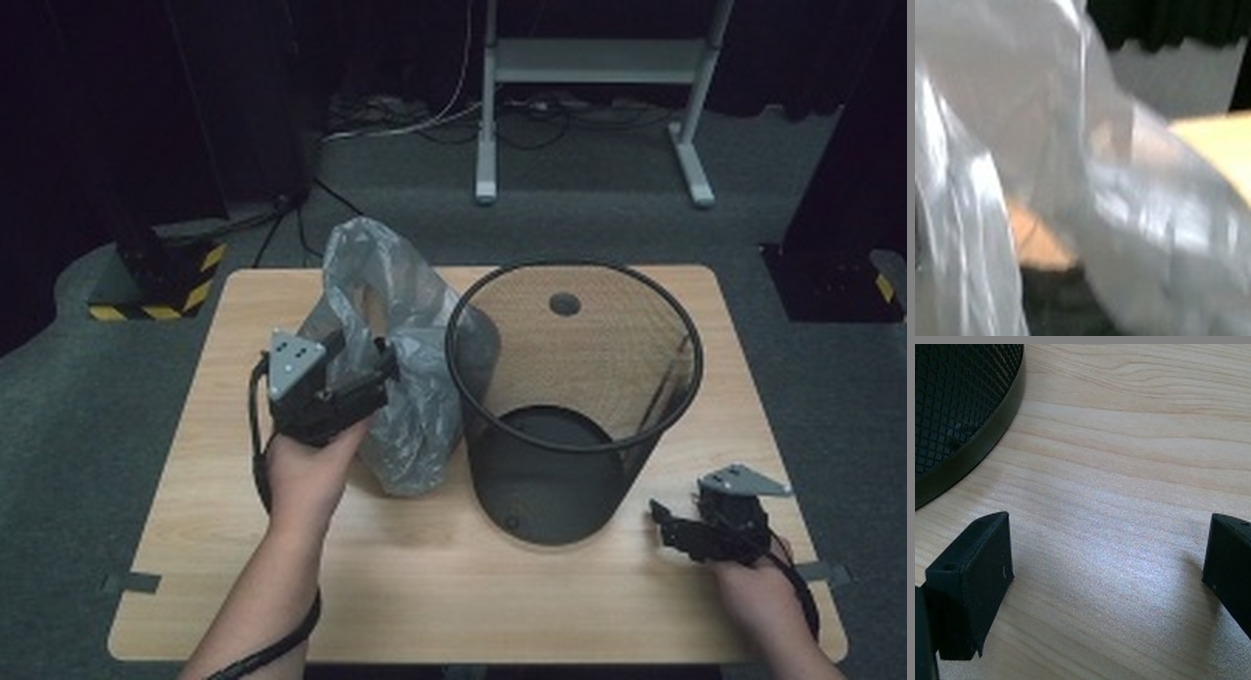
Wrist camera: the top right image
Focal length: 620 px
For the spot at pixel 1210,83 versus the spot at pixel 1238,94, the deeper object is the spot at pixel 1210,83.
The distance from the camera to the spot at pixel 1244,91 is 1.6 m.
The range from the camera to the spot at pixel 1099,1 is 2.2 m.
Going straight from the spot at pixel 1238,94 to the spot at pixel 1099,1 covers 0.9 m.
